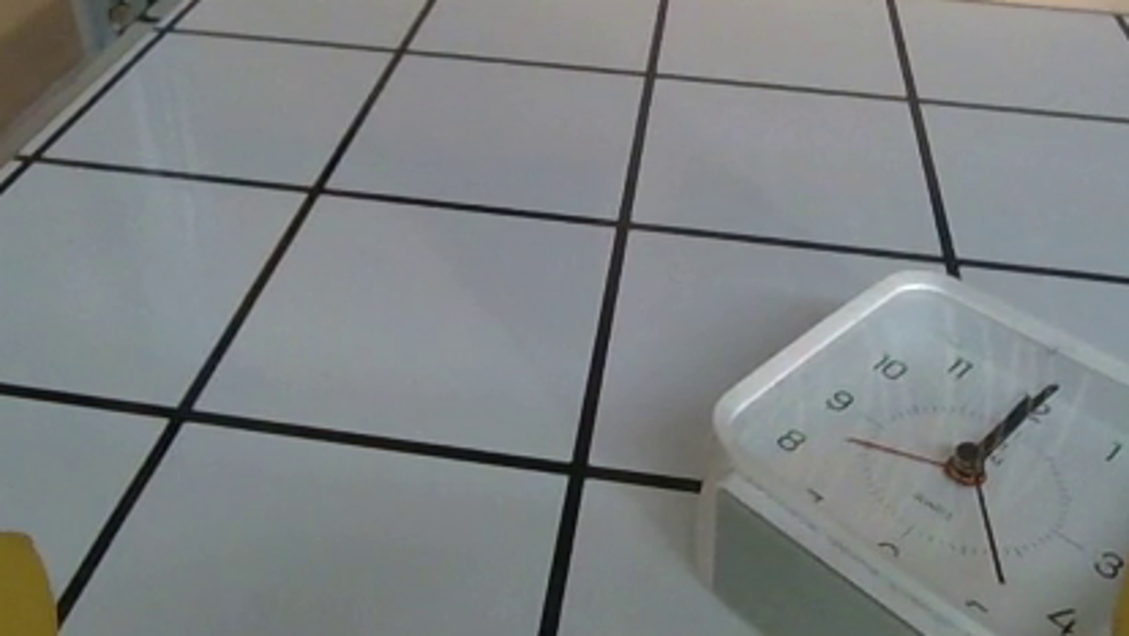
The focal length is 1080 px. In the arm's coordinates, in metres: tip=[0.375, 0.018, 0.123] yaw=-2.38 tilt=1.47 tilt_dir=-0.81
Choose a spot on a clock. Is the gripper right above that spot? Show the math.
Clock: at (980, 506)
Going straight down, the gripper lands: below the picture
Gap right in the picture ≈ 0.080 m
Gap up in the picture ≈ 0.081 m
Picture right, in the arm's axes = (cos(yaw), sin(yaw)) = (cos(-2.38), sin(-2.38)) = (-0.724, -0.690)
Picture up, in the arm's axes = (-sin(yaw), cos(yaw)) = (0.690, -0.724)
Move = gap right · picture right + gap up · picture up = 0.080 · (-0.724, -0.690) + 0.081 · (0.690, -0.724) = (-0.002, -0.114) m
Target = tip + move = (0.375, 0.018) + (-0.002, -0.114) = (0.373, -0.096) m
Distance to move = √((-0.002)² + (-0.114)²) = 0.114 m
Lined up (within 0.02 m)? 0.114 ≥ 0.02, so no
